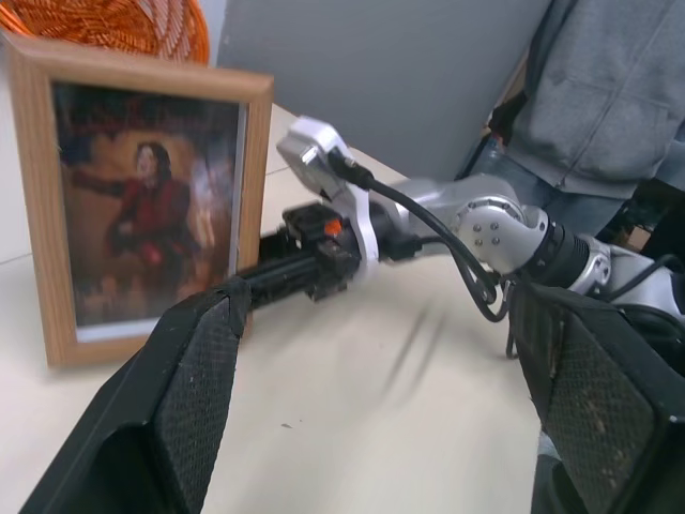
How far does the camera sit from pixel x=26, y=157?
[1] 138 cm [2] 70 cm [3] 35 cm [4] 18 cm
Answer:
4
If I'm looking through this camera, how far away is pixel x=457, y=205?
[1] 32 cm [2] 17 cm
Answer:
1
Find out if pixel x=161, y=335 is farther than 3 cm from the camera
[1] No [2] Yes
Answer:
2
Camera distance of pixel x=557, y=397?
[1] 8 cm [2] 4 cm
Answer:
1
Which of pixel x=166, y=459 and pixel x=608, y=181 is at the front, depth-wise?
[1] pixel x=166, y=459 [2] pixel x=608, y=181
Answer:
1
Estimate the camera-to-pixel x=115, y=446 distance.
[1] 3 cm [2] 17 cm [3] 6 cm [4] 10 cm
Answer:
3
